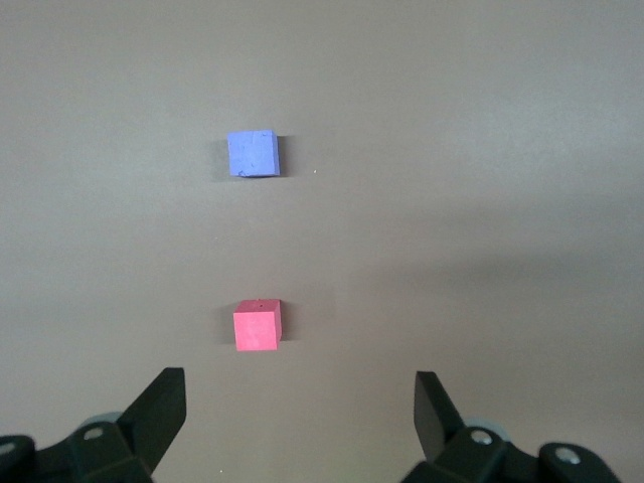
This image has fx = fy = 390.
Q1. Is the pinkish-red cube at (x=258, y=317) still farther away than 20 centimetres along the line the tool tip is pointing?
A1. yes

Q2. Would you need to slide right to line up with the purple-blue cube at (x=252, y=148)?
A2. no

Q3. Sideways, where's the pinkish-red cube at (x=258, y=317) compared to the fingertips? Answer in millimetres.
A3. Probably 87 millimetres left.

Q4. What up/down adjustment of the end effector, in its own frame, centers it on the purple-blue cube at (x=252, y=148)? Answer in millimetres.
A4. It's 162 millimetres up in the gripper's frame.

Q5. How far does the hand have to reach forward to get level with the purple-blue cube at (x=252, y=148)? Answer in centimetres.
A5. Roughly 37.9 centimetres.

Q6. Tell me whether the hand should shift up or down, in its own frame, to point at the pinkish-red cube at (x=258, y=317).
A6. Move down.

